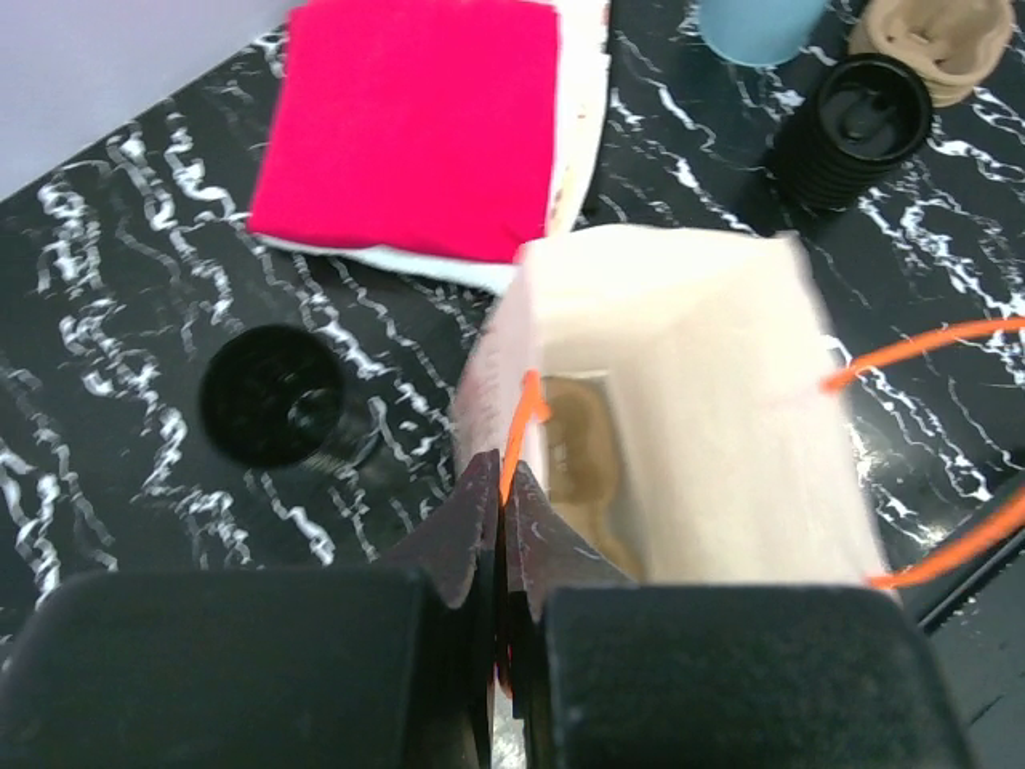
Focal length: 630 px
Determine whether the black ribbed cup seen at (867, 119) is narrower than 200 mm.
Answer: Yes
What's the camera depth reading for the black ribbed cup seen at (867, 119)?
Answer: Estimated at 471 mm.
